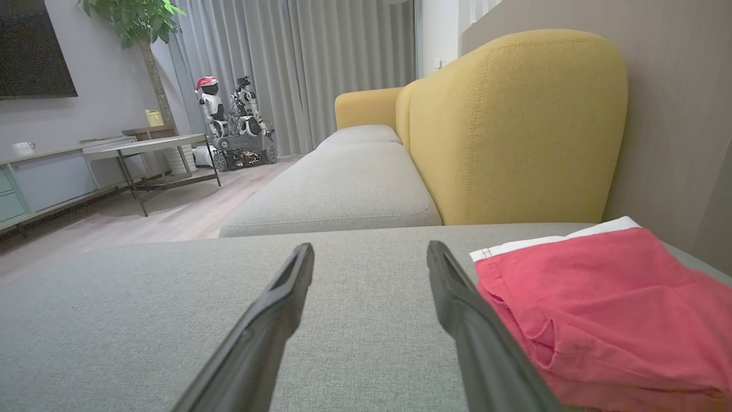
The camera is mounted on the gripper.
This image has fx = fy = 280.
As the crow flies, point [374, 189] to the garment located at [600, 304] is 2.0 ft.
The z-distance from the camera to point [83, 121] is 7.4 ft.
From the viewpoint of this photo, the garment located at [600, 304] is 0.6 ft away.
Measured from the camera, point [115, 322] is 1.0 ft away.
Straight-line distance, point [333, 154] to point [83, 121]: 8.2 ft.
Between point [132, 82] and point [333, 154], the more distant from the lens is point [132, 82].
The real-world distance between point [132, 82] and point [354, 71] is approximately 7.8 ft.
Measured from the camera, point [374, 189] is 2.5 ft away.
